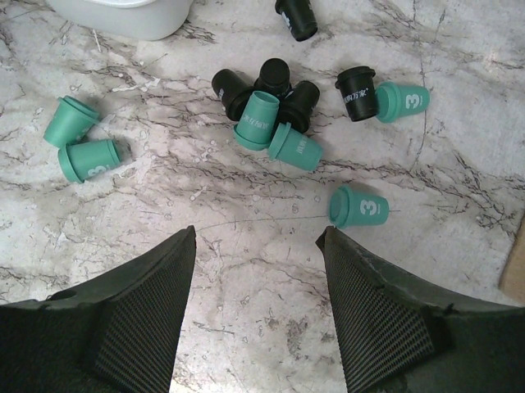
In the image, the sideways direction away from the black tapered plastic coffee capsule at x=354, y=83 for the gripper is left.
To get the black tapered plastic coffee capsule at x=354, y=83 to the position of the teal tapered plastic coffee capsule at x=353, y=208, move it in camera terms 1 cm left, 11 cm down and 3 cm back.
